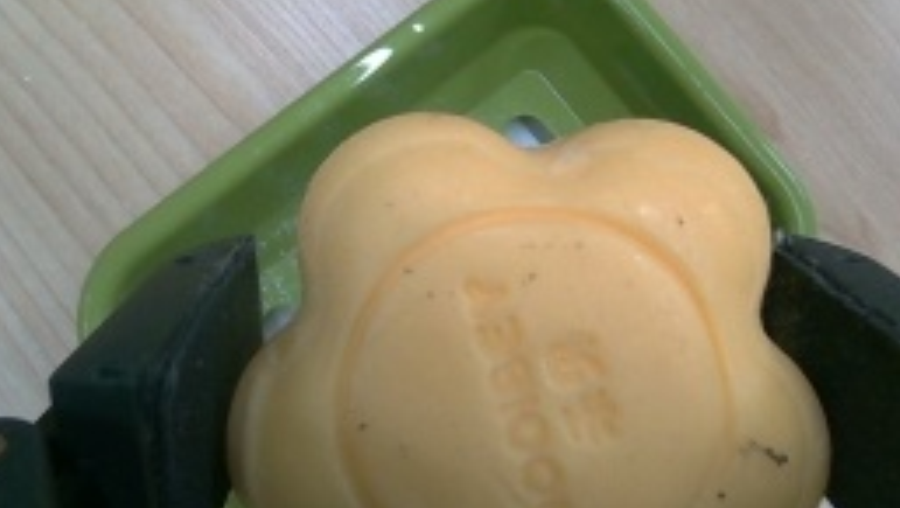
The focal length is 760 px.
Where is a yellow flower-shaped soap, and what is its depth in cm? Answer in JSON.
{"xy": [527, 439], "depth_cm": 6.5}
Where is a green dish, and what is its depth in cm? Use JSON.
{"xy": [544, 43], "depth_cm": 17.2}
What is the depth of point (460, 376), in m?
0.066
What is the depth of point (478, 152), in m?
0.074
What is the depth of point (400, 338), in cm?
6.7
